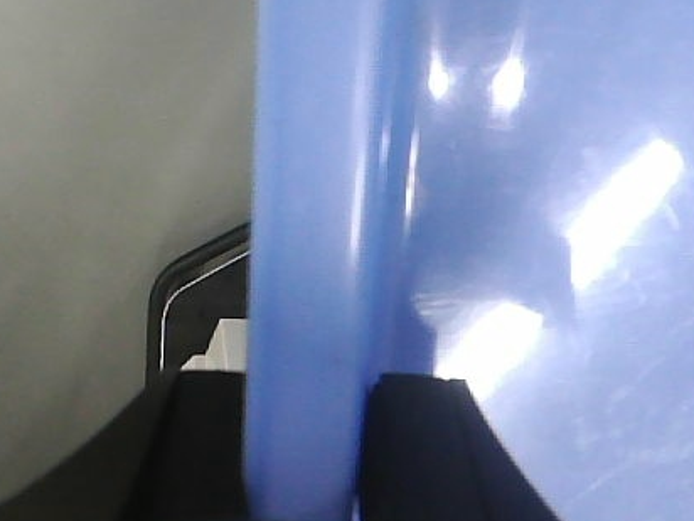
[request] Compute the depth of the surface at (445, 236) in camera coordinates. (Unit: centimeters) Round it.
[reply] 15 cm
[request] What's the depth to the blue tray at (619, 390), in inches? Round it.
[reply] 6 in
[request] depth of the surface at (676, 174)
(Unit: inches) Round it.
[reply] 6 in
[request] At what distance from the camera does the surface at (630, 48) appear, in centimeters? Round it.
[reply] 14 cm
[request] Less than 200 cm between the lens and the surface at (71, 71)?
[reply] yes
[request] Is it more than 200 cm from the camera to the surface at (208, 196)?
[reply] no
